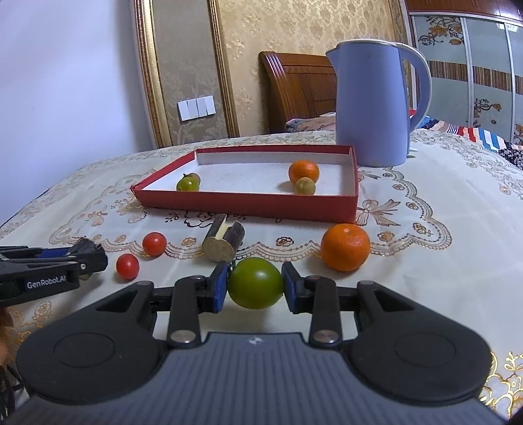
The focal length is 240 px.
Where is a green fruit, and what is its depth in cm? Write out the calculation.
Location: (255, 283)
Edge pixels: (255, 257), (255, 309)
Size in the image = 309 - 257 = 52 px
Actual size ≈ 2.9 cm
Depth = focal length × actual size / size in the image = 240 × 2.9 / 52 = 13.4 cm
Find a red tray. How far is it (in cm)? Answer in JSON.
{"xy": [244, 180], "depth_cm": 40.1}
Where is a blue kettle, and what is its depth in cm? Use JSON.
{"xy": [373, 121], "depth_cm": 37.4}
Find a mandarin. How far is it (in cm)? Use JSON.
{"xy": [345, 244], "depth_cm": 18.8}
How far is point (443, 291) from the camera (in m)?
0.15
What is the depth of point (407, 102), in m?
0.36
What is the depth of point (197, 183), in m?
0.36
